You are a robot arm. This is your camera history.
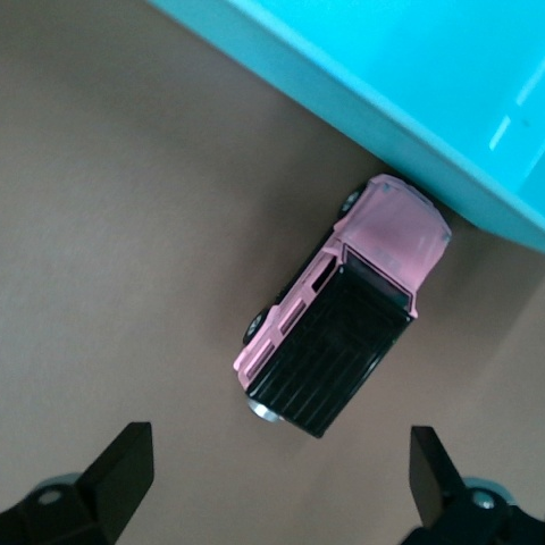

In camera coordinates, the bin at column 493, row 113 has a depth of nine inches.
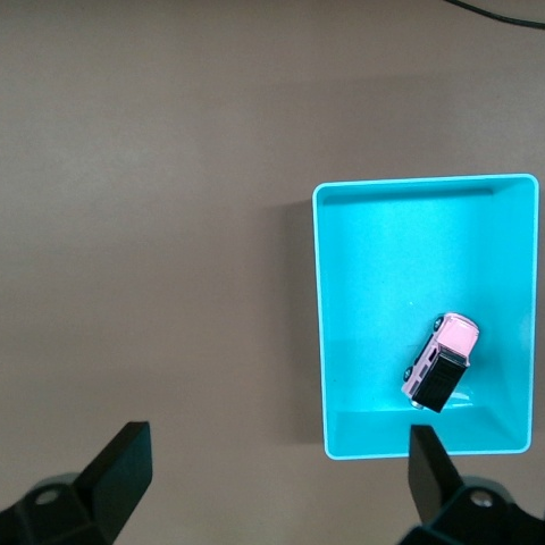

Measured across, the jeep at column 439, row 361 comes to two inches.
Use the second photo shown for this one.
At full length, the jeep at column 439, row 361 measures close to five inches.
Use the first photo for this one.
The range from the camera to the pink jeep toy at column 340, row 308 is eight inches.
